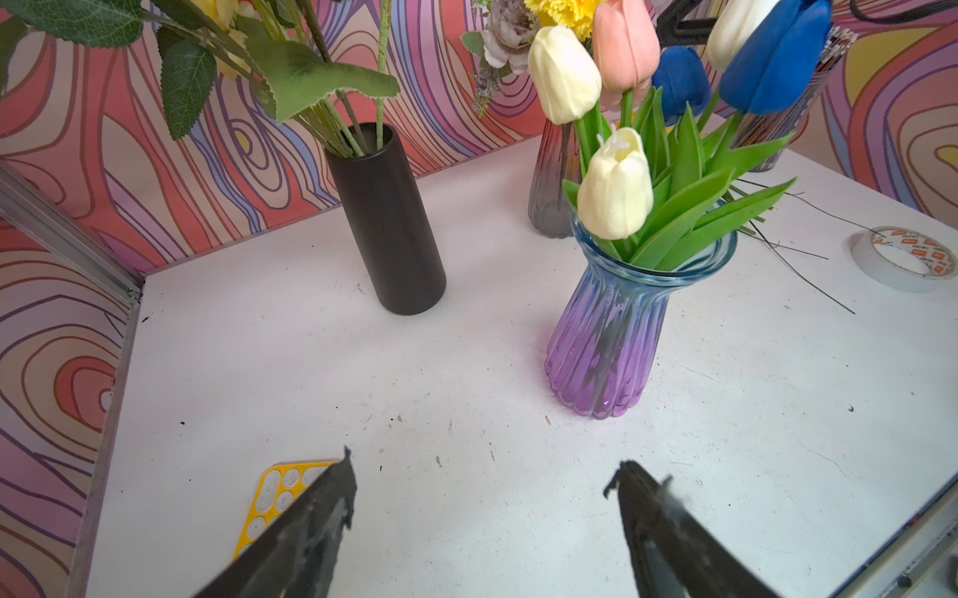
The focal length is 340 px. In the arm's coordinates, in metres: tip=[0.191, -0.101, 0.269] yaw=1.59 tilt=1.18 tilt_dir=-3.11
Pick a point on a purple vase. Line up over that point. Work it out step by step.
Purple vase: pixel (603, 341)
Spot straight below the gripper: (495, 562)
Gap right in the image ≈ 0.094 m
Gap up in the image ≈ 0.126 m
Image right, in the arm's axes = (cos(yaw), sin(yaw)) = (cos(1.59), sin(1.59)) = (-0.019, 1.000)
Image up, in the arm's axes = (-sin(yaw), cos(yaw)) = (-1.000, -0.019)
Move = gap right × image right + gap up × image up = 0.094 × (-0.019, 1.000) + 0.126 × (-1.000, -0.019) = (-0.128, 0.092) m
Target = tip + move = (0.191, -0.101) + (-0.128, 0.092) = (0.063, -0.009) m
Length of the move = √((-0.128)² + 0.092²) = 0.158 m
Lined up before moving (within 0.02 m)? 0.158 ≥ 0.02, so no
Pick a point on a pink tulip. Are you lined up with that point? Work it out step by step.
Pink tulip: pixel (623, 32)
Spot straight below the gripper: (495, 562)
Gap right in the image ≈ 0.078 m
Gap up in the image ≈ 0.188 m
Image right, in the arm's axes = (cos(yaw), sin(yaw)) = (cos(1.59), sin(1.59)) = (-0.019, 1.000)
Image up, in the arm's axes = (-sin(yaw), cos(yaw)) = (-1.000, -0.019)
Move = gap right × image right + gap up × image up = 0.078 × (-0.019, 1.000) + 0.188 × (-1.000, -0.019) = (-0.189, 0.074) m
Target = tip + move = (0.191, -0.101) + (-0.189, 0.074) = (0.002, -0.027) m
Length of the move = √((-0.189)² + 0.074²) = 0.203 m
Lined up (within 0.02 m)? 0.203 ≥ 0.02, so no
